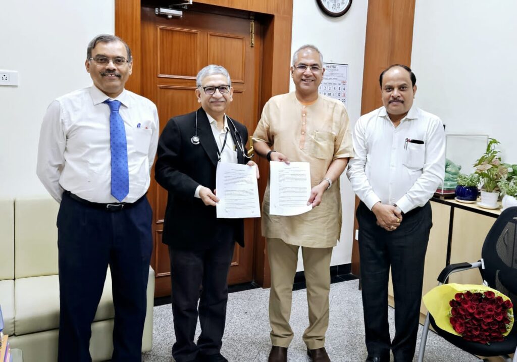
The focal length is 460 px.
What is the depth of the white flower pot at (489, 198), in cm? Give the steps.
Edges: (480, 198), (498, 198)
Physical span ~ 10.6 cm
Apparent span = 498 - 480 = 18 px
Depth = focal length * physical span / apparent span = 460 * 10.6 / 18 = 270.9 cm
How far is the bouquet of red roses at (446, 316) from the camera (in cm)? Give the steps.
Edges: (422, 301), (513, 320)
Physical span ~ 40.4 cm
Apparent span = sqrt((513 - 422)**2 + (320 - 301)**2) = 93 px
Depth = focal length * physical span / apparent span = 460 * 40.4 / 93 = 199.8 cm
